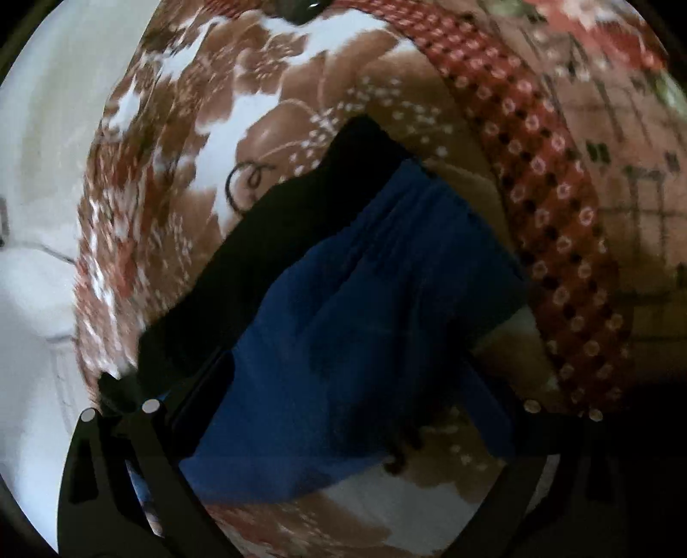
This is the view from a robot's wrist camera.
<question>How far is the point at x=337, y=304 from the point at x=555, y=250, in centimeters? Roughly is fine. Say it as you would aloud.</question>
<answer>Ten centimetres</answer>
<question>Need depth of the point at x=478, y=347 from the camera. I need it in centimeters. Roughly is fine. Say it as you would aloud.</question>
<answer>Ten centimetres</answer>
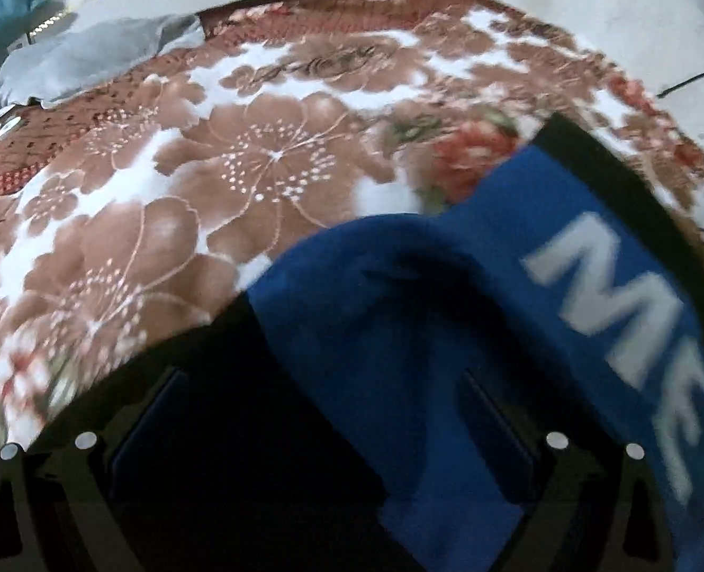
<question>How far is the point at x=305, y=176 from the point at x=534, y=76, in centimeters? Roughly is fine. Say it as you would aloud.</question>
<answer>Forty-five centimetres</answer>
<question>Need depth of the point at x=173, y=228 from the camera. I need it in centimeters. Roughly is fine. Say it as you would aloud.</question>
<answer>Twenty-one centimetres</answer>
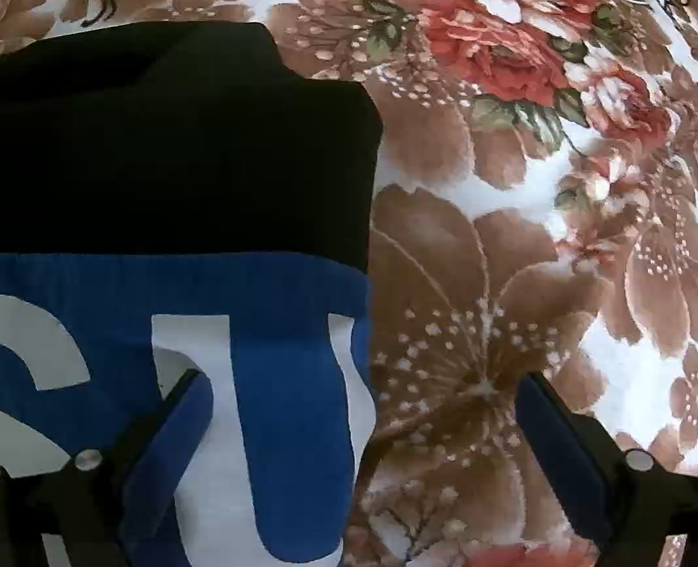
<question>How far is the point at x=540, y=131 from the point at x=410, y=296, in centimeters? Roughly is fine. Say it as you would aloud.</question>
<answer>Seventeen centimetres</answer>
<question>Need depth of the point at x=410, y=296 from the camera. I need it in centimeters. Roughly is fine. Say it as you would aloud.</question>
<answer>Twenty-one centimetres</answer>
